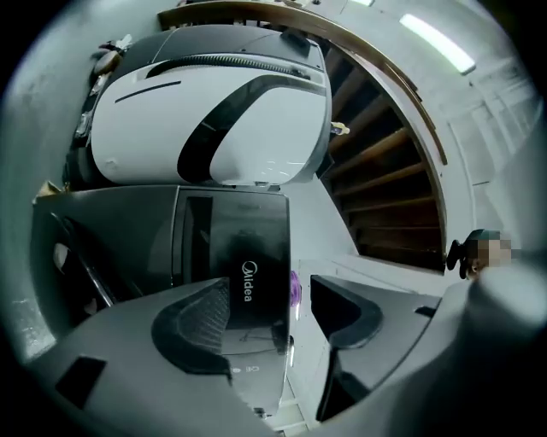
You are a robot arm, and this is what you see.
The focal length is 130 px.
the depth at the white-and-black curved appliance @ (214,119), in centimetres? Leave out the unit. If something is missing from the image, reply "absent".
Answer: 26.4
